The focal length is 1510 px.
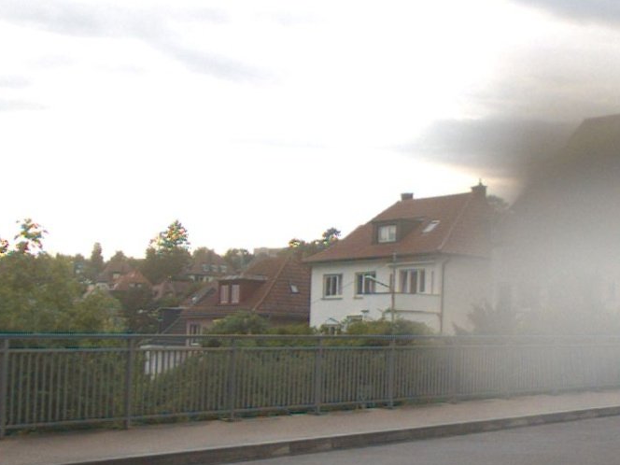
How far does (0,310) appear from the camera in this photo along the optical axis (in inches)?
772

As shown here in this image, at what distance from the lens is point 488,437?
2124 centimetres

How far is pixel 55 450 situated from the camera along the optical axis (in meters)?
16.8

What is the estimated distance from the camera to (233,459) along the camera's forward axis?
17.9 m

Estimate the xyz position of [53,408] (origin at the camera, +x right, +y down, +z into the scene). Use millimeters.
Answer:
(-3191, 2109, 19163)

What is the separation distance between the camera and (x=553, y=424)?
81.2 feet

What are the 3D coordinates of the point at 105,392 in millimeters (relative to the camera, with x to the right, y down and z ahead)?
(-2719, 2041, 20367)

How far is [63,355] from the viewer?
19.6 metres

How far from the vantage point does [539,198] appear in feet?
257

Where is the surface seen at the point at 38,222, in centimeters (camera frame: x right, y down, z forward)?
(-373, -12, 2141)

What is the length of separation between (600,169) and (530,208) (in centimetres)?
442

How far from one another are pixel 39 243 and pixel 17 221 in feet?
1.43

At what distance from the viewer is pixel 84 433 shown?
18.8 metres

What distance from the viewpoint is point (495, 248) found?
7684 cm
